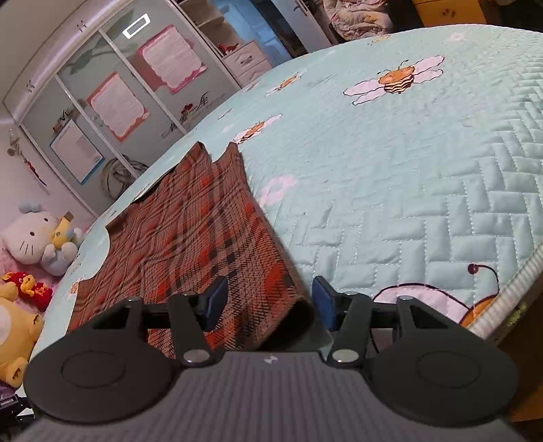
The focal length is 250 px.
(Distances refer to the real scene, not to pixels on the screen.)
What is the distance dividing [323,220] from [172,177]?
0.528 meters

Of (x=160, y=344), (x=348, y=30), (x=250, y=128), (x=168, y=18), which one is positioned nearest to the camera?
(x=160, y=344)

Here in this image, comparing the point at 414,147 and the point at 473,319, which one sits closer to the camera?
the point at 473,319

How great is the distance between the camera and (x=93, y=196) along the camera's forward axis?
7.234 ft

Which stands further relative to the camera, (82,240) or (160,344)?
(82,240)

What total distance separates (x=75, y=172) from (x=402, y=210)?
2.909 metres

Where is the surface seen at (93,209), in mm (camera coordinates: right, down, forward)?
(-1964, -138, 2264)

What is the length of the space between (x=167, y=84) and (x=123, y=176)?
102.5 centimetres

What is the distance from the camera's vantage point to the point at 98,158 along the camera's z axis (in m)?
2.068

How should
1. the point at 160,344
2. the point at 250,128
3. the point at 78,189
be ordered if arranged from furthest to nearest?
the point at 78,189 > the point at 250,128 > the point at 160,344

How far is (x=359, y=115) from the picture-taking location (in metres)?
0.284

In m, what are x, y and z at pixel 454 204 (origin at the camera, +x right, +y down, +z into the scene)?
(0.112, -0.011, 0.126)

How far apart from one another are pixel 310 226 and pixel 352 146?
0.107 meters

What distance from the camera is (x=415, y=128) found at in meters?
0.197

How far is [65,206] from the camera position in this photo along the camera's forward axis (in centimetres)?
192.0

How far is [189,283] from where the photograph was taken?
22.9cm

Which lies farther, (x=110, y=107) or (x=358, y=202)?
(x=110, y=107)

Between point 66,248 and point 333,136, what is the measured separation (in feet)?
5.249

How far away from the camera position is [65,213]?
187.0 centimetres

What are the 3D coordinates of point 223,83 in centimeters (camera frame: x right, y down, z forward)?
(-47.4, -132.7, 213.2)

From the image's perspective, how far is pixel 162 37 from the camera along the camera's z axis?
174.0 centimetres

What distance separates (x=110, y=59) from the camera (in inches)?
65.89

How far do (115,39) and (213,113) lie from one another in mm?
1659
